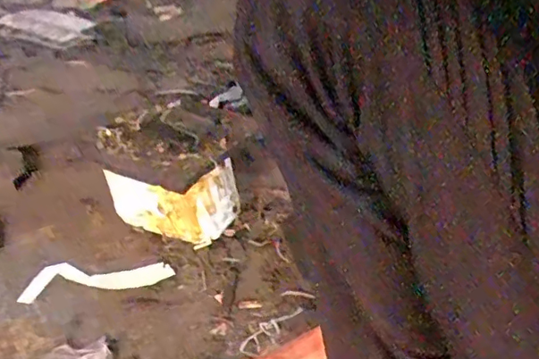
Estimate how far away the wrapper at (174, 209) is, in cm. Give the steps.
Edges: (115, 212), (239, 201)
Real size: about 18.3 cm
Apparent size = sqrt((239 - 115)^2 + (212 - 201)^2) = 124 px
Focal length: about 540 px
Depth = focal length * real size / apparent size = 540 * 18.3 / 124 = 79.7 cm
